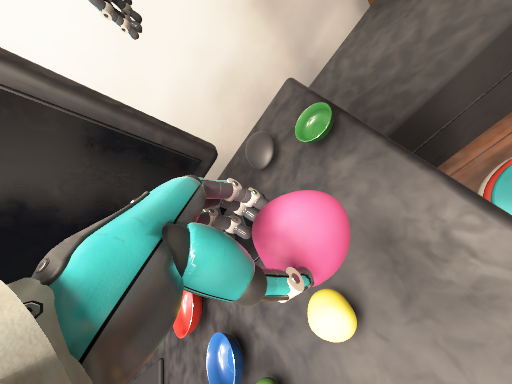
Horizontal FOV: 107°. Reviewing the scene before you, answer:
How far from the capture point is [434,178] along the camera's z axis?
0.226 m

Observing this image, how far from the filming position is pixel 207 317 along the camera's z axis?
0.493 meters

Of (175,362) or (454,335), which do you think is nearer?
(454,335)

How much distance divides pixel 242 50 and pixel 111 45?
0.480 metres

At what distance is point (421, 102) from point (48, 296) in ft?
2.312

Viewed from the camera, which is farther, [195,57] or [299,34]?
[299,34]

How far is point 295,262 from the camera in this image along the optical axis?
0.096m

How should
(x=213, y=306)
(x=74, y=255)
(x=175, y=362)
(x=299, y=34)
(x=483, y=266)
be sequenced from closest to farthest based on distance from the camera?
(x=74, y=255) → (x=483, y=266) → (x=213, y=306) → (x=175, y=362) → (x=299, y=34)

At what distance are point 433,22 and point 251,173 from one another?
0.642m

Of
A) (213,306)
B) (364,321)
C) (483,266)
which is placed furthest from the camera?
(213,306)

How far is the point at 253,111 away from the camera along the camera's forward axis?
100.6 centimetres

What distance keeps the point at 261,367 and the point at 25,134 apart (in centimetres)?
50.3

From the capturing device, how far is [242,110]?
38.68 inches

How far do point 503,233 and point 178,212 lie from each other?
0.287 m

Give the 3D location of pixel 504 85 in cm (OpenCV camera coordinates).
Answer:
(72.9, -31.2, 55.3)

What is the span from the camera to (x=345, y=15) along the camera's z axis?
0.841 meters

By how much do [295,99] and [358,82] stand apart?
35.1 centimetres

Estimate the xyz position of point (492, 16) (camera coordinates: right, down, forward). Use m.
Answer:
(0.533, -0.396, 0.426)

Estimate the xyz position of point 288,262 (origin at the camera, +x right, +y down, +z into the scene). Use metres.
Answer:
(0.017, 0.036, 0.097)

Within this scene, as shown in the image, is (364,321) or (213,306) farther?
(213,306)

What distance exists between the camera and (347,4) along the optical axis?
0.815 meters

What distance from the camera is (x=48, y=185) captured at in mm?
295

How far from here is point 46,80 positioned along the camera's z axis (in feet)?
0.734
